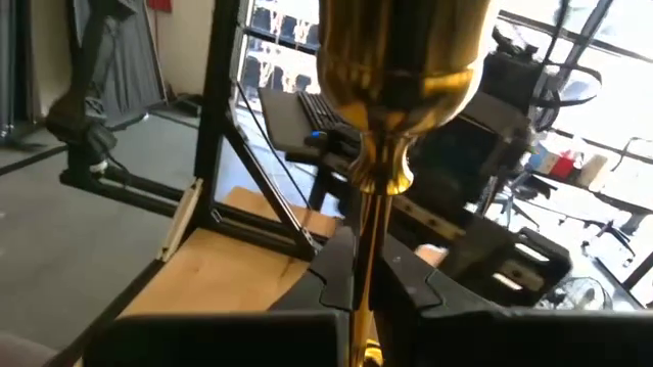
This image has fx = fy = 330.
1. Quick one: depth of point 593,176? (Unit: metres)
2.035 metres from the camera.
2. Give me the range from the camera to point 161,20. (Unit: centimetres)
About 313.2 centimetres.
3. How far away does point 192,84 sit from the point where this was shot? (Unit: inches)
Roughly 133.4 inches from the viewpoint.
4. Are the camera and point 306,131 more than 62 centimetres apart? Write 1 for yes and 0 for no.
1
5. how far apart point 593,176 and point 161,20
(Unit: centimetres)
Estimated: 374.1 centimetres.
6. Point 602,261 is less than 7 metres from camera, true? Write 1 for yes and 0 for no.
1
